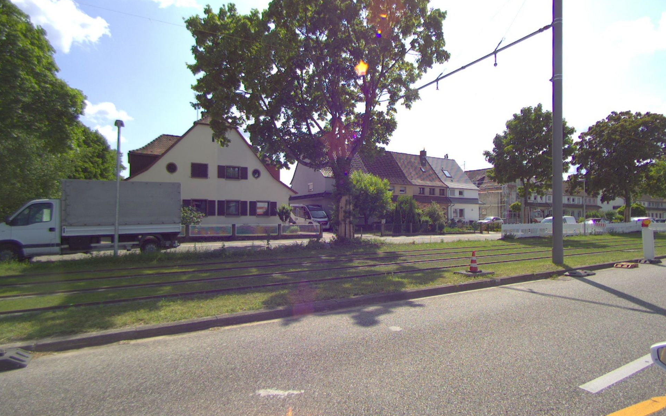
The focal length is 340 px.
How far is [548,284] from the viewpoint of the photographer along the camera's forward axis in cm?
763

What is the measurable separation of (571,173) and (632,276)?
112ft

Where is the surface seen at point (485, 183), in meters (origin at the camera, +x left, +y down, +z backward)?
(-24.24, -3.69, -54.43)

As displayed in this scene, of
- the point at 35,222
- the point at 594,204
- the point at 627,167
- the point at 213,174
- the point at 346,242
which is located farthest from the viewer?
the point at 594,204

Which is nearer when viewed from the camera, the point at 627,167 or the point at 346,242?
the point at 346,242

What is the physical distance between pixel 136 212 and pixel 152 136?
727 inches

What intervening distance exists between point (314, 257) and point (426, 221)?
870 inches

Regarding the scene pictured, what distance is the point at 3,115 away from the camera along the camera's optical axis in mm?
10654

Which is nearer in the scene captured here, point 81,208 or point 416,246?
point 81,208

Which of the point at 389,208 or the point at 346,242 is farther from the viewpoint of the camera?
the point at 389,208

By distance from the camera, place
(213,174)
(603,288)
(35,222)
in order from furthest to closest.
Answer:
(213,174) > (35,222) > (603,288)

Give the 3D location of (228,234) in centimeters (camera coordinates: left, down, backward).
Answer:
(676, 170, -2231)

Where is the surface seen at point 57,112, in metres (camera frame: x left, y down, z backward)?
(9.44, -3.14, -11.82)

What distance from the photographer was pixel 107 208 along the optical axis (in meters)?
12.4

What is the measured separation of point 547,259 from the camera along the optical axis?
1103cm

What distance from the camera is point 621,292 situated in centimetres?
679

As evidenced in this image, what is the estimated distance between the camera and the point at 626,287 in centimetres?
734

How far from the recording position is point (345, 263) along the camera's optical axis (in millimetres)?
10930

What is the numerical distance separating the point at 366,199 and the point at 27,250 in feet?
91.0

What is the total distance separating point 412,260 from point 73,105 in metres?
13.0

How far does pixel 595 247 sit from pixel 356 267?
13.5 metres

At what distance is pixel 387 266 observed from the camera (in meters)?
10.4

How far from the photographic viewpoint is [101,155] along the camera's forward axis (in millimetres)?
39241
